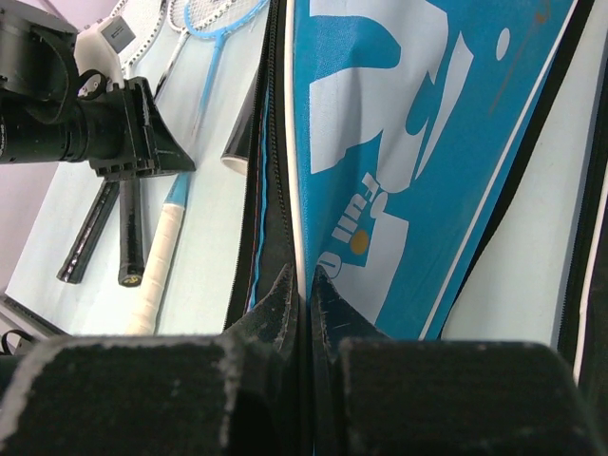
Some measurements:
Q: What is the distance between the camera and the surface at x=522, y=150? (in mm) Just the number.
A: 257
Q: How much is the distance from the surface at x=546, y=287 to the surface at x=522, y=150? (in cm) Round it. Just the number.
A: 10
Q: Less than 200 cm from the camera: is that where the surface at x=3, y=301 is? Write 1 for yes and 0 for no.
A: 1
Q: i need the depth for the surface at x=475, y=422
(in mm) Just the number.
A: 30
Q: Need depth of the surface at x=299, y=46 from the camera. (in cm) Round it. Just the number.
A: 12
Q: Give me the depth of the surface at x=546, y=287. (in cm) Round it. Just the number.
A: 23
